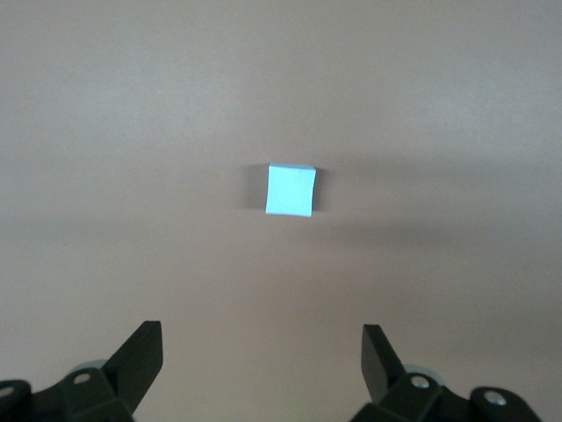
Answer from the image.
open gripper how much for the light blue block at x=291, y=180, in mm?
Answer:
55
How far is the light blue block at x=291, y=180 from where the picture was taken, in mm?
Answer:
424
